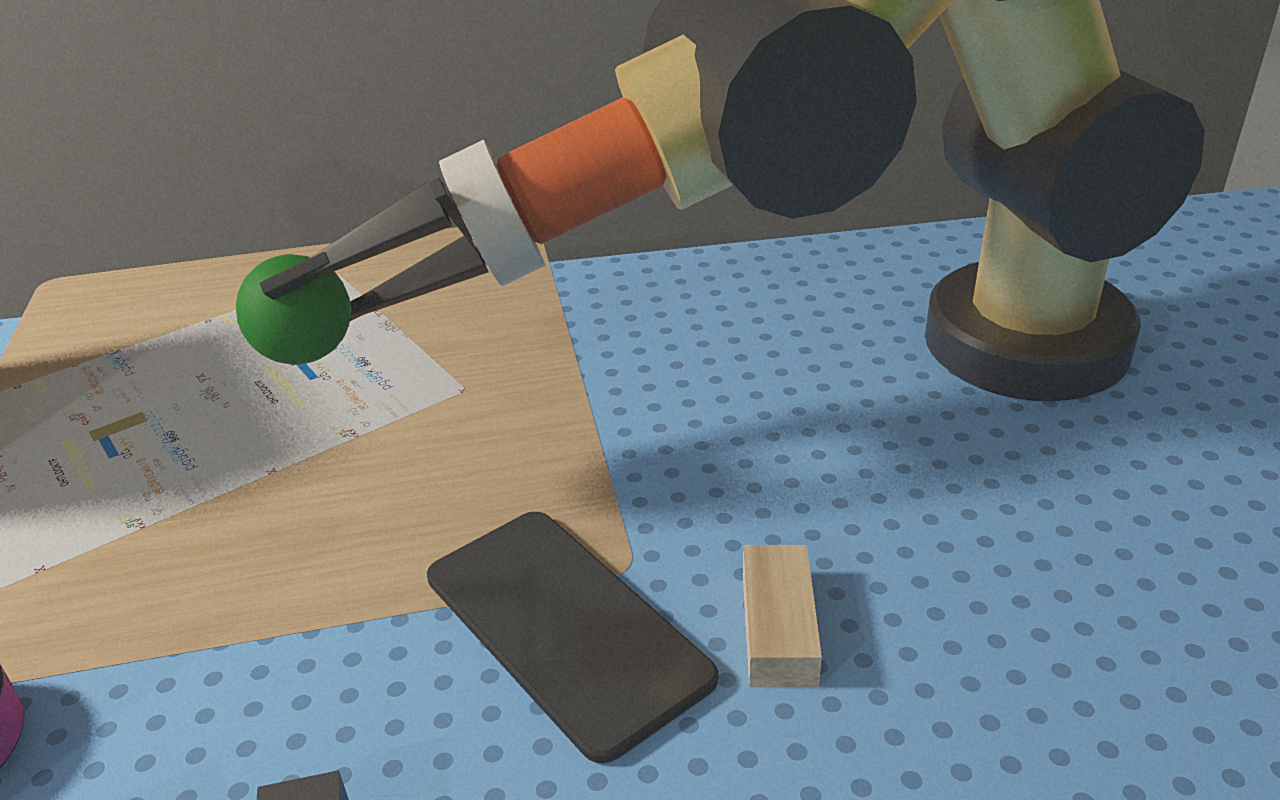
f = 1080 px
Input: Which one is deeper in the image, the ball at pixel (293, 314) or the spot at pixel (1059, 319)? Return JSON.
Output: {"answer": "spot at pixel (1059, 319)"}
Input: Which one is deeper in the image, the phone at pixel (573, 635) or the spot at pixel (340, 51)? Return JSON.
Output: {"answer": "spot at pixel (340, 51)"}
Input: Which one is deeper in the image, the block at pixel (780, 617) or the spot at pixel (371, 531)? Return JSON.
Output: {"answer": "spot at pixel (371, 531)"}
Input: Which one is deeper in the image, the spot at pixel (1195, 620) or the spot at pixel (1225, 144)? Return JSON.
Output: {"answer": "spot at pixel (1225, 144)"}
